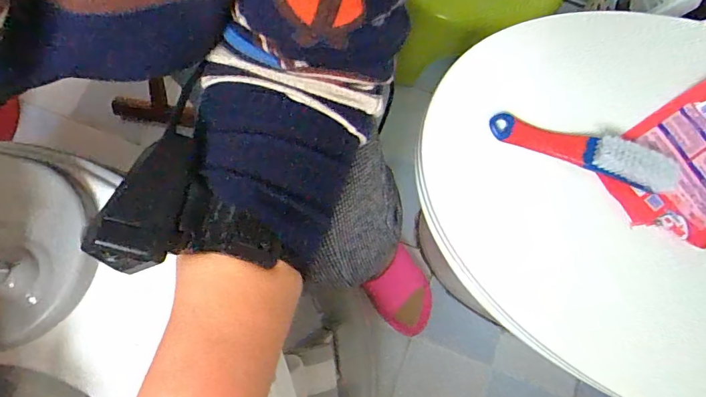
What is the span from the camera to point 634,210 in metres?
0.371

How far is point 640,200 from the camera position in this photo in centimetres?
37.4

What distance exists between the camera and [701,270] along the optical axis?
35.3 cm

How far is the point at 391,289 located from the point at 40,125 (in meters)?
0.727

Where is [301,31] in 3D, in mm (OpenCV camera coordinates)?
(-25, -82, 212)

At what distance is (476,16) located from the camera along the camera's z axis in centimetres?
72.8

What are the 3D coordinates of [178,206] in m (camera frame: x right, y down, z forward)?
(-0.086, 0.004, 0.215)

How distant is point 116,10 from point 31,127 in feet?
2.660

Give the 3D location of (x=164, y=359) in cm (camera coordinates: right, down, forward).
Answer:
(-8.2, 7.0, 18.8)

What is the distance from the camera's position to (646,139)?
0.386 metres

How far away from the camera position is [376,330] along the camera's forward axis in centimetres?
75.6

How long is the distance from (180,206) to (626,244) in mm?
391

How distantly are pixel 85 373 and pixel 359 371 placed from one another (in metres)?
0.435

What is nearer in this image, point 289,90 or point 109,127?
point 289,90

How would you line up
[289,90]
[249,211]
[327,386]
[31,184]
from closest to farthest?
[249,211], [289,90], [31,184], [327,386]

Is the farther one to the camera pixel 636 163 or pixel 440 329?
pixel 440 329

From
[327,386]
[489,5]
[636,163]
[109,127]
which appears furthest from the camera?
[109,127]

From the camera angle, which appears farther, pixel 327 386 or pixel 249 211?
pixel 327 386

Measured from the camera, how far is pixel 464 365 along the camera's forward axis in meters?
0.762

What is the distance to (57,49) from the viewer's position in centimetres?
21.3

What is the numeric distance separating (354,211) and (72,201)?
19.7cm

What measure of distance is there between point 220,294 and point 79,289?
15.8 centimetres

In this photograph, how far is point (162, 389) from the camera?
0.595 ft
